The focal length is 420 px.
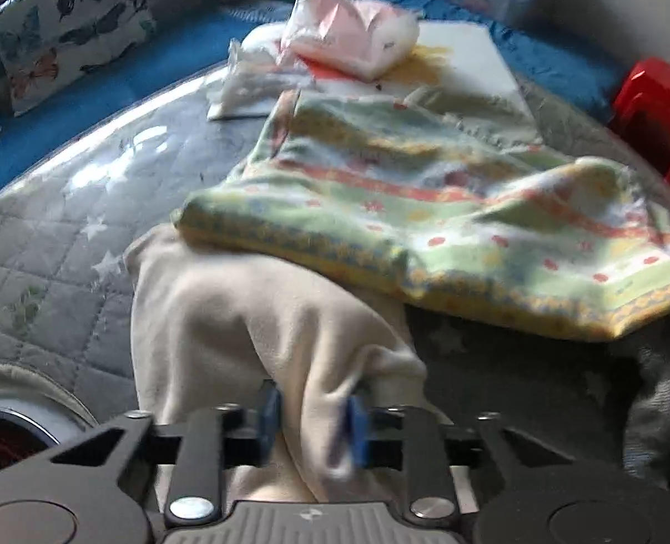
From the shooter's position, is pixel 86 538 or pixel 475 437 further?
pixel 475 437

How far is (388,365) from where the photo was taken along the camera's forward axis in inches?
6.22

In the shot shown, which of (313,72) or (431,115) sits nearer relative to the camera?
(431,115)

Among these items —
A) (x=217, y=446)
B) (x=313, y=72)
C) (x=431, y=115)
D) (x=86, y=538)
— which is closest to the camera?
(x=86, y=538)

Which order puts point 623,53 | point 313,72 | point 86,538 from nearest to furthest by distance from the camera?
1. point 86,538
2. point 313,72
3. point 623,53

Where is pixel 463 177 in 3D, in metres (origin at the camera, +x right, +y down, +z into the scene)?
(0.081, -0.060, 0.248)

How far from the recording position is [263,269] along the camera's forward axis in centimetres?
19.3

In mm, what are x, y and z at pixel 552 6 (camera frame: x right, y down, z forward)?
(770, -934, 1076)

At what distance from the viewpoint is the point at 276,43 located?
0.381m

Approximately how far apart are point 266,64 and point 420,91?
5.91 inches

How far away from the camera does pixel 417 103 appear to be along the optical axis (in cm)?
30.8

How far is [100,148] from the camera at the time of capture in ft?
1.078

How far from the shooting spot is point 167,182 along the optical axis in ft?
0.963

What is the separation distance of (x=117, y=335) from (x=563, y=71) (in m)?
1.229

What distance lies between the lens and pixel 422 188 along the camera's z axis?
251mm

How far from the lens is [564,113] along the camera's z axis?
33.3cm

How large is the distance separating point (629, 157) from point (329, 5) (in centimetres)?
31.9

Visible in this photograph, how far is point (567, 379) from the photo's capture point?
19.6 centimetres

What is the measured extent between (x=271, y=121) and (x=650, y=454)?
320 mm

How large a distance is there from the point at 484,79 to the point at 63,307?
415 mm

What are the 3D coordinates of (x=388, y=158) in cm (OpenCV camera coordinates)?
(3.5, -7.5, 26.3)

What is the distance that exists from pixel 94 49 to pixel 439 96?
141.2cm

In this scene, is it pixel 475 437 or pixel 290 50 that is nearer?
pixel 475 437
